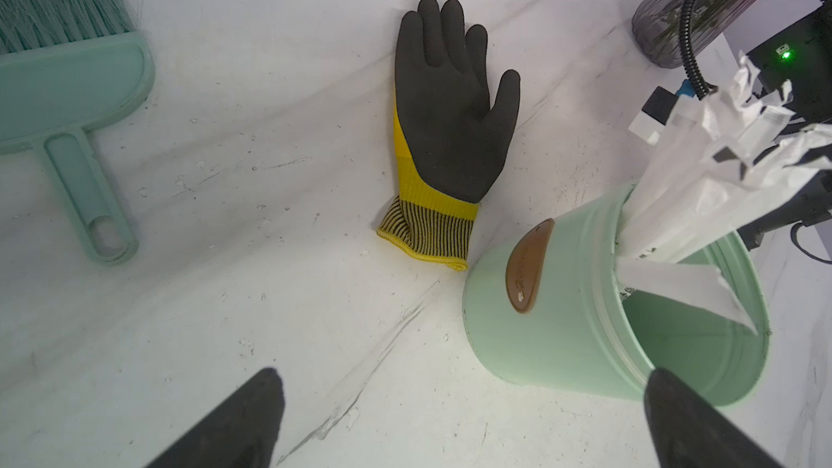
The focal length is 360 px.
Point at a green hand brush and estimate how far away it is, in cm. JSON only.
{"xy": [54, 56], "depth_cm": 21.7}
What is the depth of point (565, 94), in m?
0.419
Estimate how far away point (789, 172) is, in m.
0.109
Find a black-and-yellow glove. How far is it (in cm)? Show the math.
Location: (453, 135)
Endpoints: (438, 262), (463, 20)
Size in pixels = √((463 − 438)² + (262 − 20)²) = 243 px
Physical size ≈ 22.0 cm
Distance from the camera = focal length × physical size ÷ size in pixels = 360 × 22.0 ÷ 243 = 32.6 cm
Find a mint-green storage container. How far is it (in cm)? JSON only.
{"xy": [590, 341], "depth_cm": 16.9}
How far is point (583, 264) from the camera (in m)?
0.171
